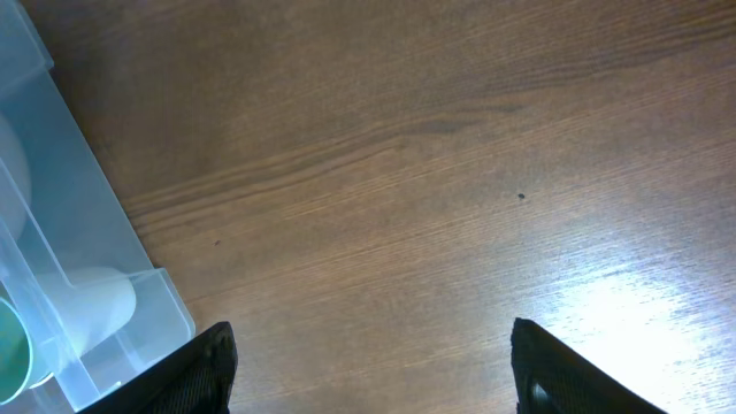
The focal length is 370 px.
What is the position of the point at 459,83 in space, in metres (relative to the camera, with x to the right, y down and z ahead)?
(0.077, -0.099, 0.302)

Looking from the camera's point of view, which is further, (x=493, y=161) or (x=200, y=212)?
(x=200, y=212)

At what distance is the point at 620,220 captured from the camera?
0.976 ft

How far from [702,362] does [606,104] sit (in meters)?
0.223

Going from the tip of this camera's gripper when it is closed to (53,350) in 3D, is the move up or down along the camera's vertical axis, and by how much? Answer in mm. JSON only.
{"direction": "down", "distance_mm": 56}

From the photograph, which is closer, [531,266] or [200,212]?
[531,266]

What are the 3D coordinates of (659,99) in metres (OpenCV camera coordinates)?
(0.230, -0.083, 0.289)

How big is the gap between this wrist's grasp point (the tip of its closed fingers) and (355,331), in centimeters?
24.2

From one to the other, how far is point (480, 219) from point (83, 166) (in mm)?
356

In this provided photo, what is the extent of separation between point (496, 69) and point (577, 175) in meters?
0.107

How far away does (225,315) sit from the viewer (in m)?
0.335

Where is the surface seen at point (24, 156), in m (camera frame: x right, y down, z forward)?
(-0.313, -0.045, 0.341)

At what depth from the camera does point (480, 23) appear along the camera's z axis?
29.8cm

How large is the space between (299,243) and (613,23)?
30.7 cm

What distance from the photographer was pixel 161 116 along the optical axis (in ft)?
1.076

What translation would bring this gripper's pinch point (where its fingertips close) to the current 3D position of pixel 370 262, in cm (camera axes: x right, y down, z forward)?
(0.6, 1.4, 22.4)

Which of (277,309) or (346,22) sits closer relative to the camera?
(346,22)

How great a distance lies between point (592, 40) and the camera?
0.291 m

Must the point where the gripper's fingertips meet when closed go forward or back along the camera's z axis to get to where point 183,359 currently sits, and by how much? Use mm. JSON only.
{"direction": "back", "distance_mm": 22}

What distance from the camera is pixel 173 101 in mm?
326

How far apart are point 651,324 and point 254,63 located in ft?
1.291

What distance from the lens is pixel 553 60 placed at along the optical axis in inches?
11.58

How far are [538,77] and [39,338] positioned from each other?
1.274 feet

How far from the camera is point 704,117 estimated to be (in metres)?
0.287

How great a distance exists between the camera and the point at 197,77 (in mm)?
323
